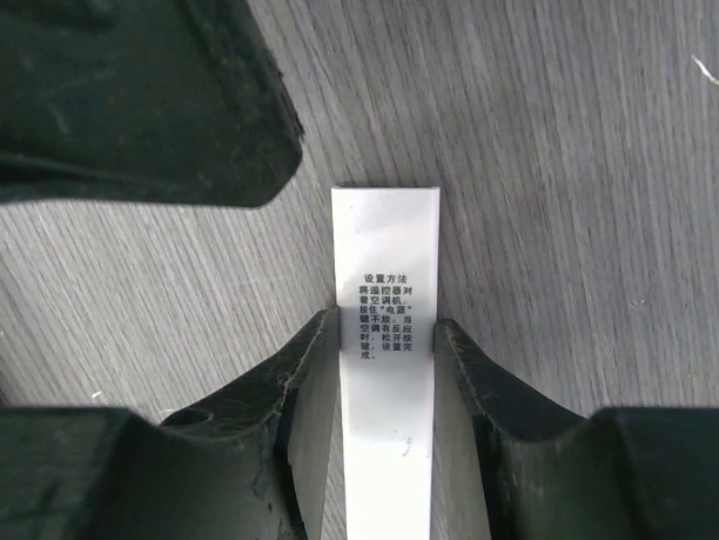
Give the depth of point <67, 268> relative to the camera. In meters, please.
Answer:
0.154 meters
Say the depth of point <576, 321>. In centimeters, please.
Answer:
14.7 centimeters
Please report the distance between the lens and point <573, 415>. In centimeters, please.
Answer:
7.6 centimeters
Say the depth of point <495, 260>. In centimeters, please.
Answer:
14.3 centimeters
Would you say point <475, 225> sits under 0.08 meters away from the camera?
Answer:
nope
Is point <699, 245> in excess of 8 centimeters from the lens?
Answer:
yep
